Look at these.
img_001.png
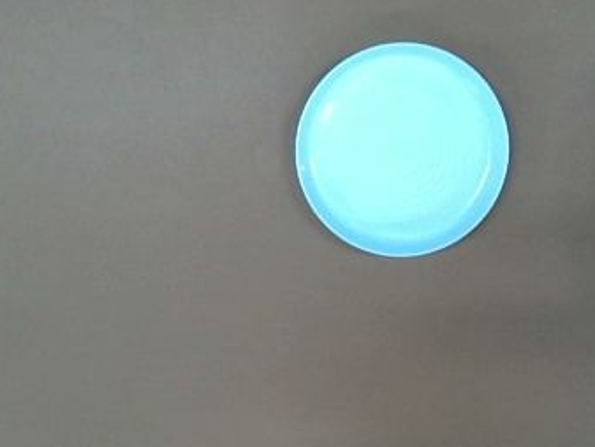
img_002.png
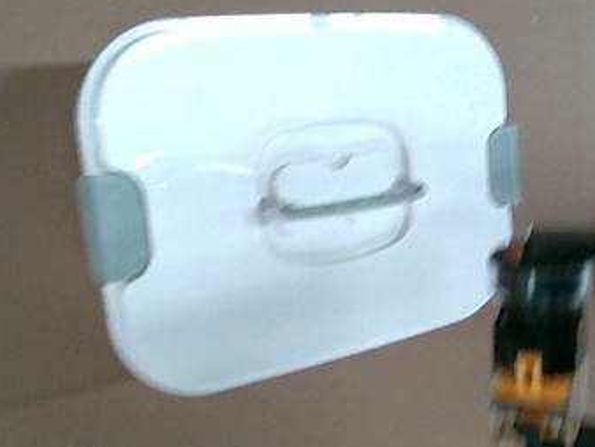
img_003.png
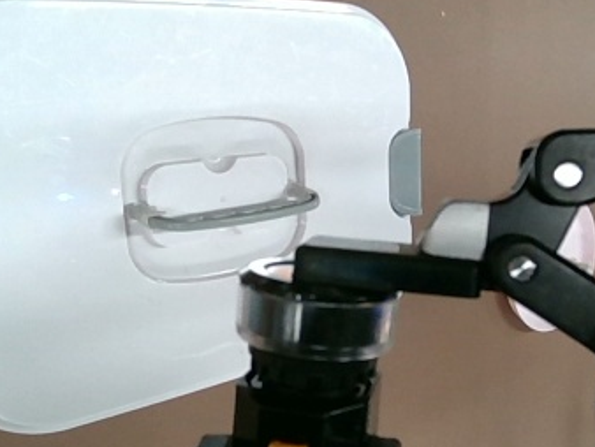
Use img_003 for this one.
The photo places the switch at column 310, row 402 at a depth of 13 centimeters.
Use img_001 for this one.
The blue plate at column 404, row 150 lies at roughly 60 centimeters from the camera.
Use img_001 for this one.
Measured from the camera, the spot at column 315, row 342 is 64 centimeters away.
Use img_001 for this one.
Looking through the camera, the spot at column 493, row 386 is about 63 centimeters away.
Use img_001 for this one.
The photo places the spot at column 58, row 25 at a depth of 63 centimeters.
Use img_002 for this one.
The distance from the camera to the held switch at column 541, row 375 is 30 centimeters.
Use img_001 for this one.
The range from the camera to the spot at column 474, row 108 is 59 centimeters.
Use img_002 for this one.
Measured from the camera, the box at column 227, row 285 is 45 centimeters away.
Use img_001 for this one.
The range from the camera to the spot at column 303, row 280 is 64 centimeters.
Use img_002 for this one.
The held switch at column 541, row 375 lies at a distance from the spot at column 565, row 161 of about 56 centimeters.
